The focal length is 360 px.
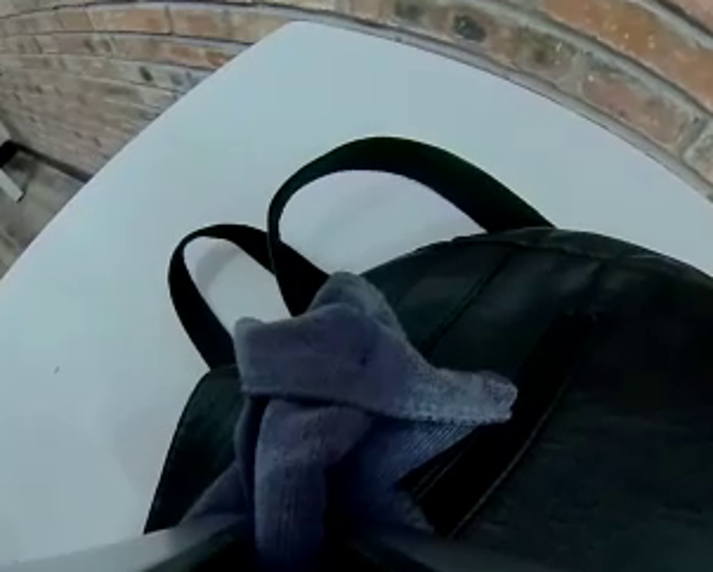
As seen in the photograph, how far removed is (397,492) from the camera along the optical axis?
0.101m

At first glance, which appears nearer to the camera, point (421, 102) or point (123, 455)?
point (123, 455)

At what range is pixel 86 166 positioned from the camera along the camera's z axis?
1.109 m

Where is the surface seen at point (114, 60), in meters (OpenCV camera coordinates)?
(-0.465, -0.484, 0.575)

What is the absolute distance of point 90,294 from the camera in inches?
7.78

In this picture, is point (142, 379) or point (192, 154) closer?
point (142, 379)

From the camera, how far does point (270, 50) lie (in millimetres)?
346

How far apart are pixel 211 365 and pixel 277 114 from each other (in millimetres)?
221

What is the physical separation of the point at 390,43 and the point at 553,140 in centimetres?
19.6

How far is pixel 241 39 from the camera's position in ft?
1.452

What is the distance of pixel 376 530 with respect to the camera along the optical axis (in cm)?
8.7

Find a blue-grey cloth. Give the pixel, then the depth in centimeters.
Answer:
(341,393), 10.2 centimeters

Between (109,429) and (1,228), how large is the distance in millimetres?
1804

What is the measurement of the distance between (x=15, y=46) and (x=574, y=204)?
1326 millimetres

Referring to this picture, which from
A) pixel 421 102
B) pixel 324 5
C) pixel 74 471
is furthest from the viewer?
pixel 324 5

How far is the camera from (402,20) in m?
0.345

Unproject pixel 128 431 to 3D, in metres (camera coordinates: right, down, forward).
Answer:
(-0.124, 0.078, 0.159)

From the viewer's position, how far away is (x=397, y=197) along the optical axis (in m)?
0.246
